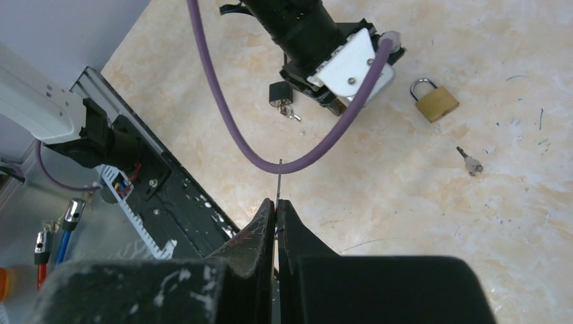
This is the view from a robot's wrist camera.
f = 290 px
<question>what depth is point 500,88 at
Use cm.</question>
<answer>33.3 cm from the camera.</answer>
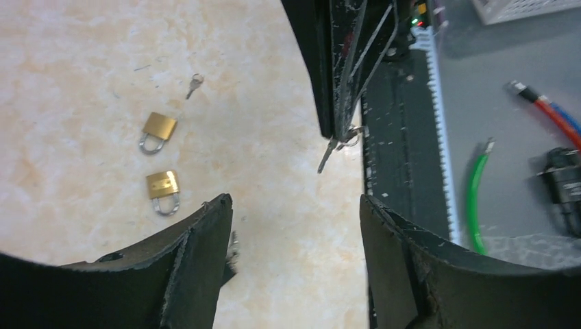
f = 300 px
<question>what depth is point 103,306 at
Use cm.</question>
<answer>5.3 cm from the camera.</answer>
